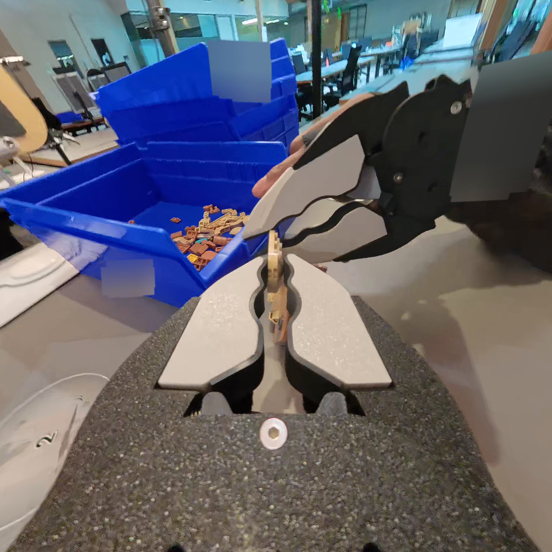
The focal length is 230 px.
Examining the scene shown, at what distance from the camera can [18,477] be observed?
6.55 inches

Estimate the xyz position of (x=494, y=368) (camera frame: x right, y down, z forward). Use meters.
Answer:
(0.182, 0.077, 0.192)

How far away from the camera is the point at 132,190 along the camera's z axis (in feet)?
1.314

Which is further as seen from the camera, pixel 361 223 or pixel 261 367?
pixel 361 223

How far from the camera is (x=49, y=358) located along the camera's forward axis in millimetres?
248

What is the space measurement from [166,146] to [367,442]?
44.5 cm

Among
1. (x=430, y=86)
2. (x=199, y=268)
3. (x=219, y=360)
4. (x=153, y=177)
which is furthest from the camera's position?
(x=153, y=177)

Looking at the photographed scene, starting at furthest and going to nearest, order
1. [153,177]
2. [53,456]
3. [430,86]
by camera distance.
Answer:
[153,177]
[53,456]
[430,86]

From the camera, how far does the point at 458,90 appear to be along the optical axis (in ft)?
0.405

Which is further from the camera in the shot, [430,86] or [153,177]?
[153,177]

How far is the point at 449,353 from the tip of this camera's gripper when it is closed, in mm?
184

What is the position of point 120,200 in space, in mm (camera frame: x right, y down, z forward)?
(-259, -126, 386)

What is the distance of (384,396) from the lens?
6.1 centimetres

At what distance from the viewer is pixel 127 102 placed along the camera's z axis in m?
0.370

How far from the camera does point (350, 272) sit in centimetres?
29.2

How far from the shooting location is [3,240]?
4.327 ft

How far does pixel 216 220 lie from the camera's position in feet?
1.177

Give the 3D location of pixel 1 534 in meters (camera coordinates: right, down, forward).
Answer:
(-0.168, 0.159, 0.142)

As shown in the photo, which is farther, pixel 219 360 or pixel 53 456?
pixel 53 456

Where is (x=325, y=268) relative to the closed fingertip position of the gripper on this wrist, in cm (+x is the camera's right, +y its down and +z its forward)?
(4.8, 0.2, 7.8)

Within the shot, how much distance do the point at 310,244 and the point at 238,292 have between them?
0.077m

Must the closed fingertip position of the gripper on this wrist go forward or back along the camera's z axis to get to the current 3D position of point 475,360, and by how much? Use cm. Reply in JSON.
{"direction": "forward", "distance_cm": 5.5}

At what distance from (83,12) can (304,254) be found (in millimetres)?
8537

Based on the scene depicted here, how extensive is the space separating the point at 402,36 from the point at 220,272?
6.853 metres

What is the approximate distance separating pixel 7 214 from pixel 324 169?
1.831 metres

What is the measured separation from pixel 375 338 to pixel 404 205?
108 millimetres

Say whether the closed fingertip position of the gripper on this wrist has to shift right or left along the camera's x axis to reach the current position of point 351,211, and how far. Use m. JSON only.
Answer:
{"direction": "right", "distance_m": 0.050}
